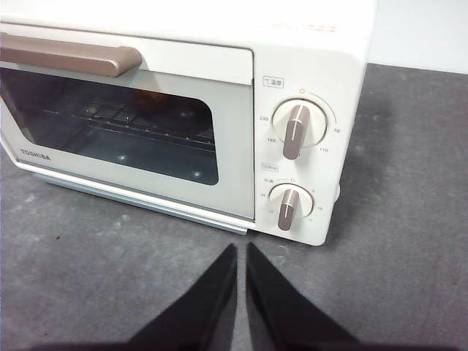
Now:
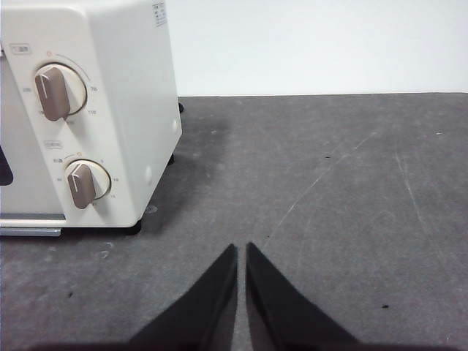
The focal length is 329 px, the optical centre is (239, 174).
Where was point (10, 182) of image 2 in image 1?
[214, 184]
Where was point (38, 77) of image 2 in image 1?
[293, 121]
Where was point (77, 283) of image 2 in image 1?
hidden
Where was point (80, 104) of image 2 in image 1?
[314, 141]
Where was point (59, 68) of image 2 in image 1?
[308, 106]
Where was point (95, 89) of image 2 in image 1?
[338, 131]
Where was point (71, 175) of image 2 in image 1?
[286, 203]
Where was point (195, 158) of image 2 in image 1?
[359, 153]
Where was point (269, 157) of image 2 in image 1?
[448, 168]
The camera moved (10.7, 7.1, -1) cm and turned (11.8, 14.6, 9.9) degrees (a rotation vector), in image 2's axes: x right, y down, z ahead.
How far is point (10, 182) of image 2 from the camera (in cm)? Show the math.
In image 1: (214, 184)
Lens distortion: small
Corrected for the turn = (214, 184) rotated by (-11.8, -14.6, -9.9) degrees = (133, 268)
Parallax in x = 133 − 10 = 123 px
Pixels from centre = 133 − 239 = -106 px
Depth = (focal length × move right − pixels from centre × move ahead) / parallax = (329 × 10.7 − (-106) × (-1)) / 123 = (3520.3 − 106) / 123 = 3414.3 / 123 = 27.8 cm
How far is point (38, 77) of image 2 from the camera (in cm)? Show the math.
In image 1: (293, 121)
Lens distortion: small
Corrected for the turn = (293, 121) rotated by (-11.8, -14.6, -9.9) degrees = (205, 188)
Parallax in x = 205 − 38 = 167 px
Pixels from centre = 205 − 239 = -34 px
Depth = (focal length × move right − pixels from centre × move ahead) / parallax = (329 × 10.7 − (-34) × (-1)) / 167 = (3520.3 − 34) / 167 = 3486.3 / 167 = 20.9 cm
